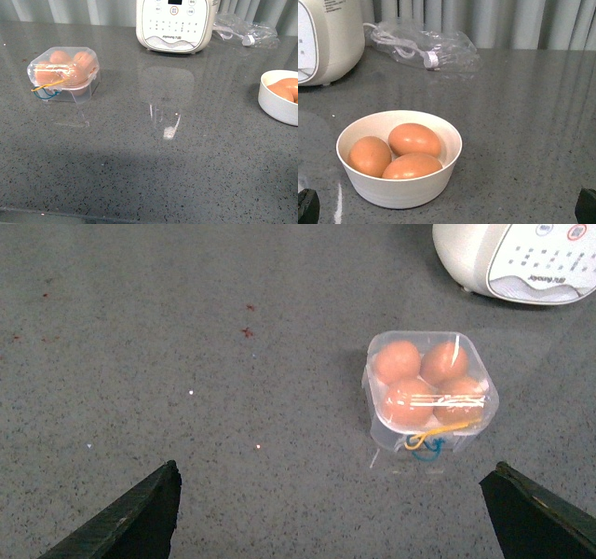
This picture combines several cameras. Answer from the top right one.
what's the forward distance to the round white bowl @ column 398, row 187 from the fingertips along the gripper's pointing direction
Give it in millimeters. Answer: 124 mm
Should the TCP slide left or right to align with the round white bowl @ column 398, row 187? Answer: left
